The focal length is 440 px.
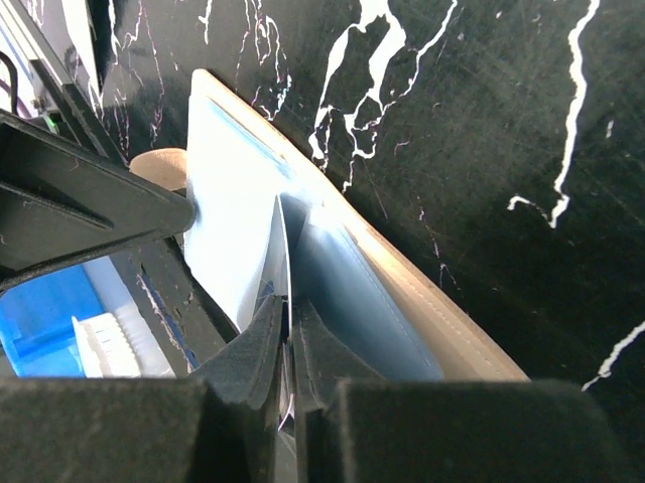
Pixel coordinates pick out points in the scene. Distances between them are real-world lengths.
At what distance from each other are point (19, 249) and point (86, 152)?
0.046 meters

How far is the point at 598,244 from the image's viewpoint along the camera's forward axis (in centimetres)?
8.3

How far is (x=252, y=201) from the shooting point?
0.518 feet

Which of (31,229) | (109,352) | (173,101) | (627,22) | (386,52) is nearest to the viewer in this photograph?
(627,22)

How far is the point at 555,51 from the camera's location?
78 mm

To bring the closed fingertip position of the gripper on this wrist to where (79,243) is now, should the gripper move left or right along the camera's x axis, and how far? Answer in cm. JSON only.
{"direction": "left", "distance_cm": 8.6}

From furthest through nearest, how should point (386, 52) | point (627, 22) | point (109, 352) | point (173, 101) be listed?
point (109, 352), point (173, 101), point (386, 52), point (627, 22)

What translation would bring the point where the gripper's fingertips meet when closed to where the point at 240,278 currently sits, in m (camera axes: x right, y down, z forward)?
(-0.023, -0.005, 0.037)

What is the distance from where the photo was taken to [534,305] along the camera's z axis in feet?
0.316

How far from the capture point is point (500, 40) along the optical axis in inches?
3.32

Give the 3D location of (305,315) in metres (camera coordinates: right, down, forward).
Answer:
(-0.005, 0.020, 0.119)

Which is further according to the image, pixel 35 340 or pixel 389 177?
pixel 35 340

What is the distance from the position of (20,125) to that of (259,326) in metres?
0.117

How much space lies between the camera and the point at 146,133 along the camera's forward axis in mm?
236

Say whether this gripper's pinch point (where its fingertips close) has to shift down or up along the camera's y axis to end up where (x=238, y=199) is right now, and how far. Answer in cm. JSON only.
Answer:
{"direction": "up", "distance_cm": 3.6}

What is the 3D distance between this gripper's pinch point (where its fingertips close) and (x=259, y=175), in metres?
0.044

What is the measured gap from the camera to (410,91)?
10.2cm

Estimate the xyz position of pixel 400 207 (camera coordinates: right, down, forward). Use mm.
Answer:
(20, -9, 116)

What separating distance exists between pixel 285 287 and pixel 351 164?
0.147ft

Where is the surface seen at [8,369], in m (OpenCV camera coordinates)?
(-1.476, 0.605, 1.933)

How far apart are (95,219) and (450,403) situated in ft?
0.559

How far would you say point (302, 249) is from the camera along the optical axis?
0.142 m

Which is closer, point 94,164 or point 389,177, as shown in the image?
point 389,177

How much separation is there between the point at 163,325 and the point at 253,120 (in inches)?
8.82

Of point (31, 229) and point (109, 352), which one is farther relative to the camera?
point (109, 352)

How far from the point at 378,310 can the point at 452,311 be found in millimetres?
22

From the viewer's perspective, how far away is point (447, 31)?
0.299ft
